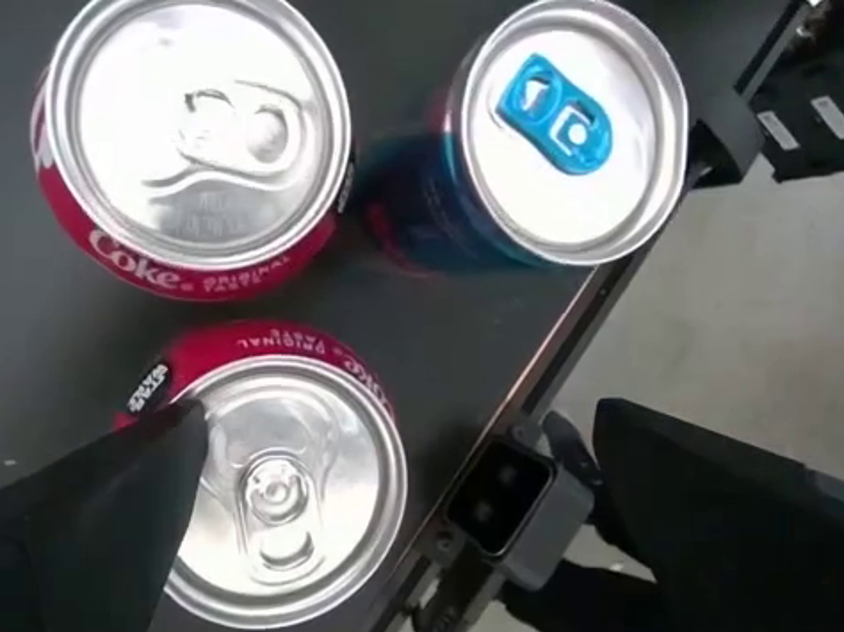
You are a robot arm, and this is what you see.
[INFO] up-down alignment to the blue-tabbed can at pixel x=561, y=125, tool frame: Up 54 mm
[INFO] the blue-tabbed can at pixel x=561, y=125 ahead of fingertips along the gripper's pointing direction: 22 mm
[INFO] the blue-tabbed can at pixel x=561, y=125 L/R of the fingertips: Right
